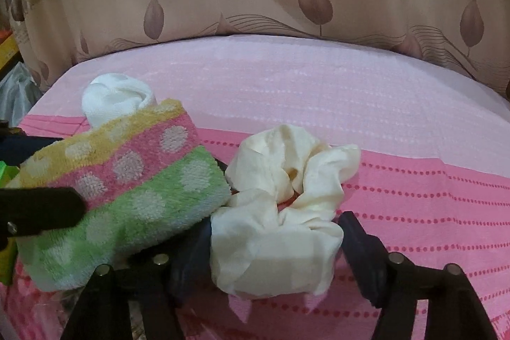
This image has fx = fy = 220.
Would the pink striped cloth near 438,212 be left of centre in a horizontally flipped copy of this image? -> yes
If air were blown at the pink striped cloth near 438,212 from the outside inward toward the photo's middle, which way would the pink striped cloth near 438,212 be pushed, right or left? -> left
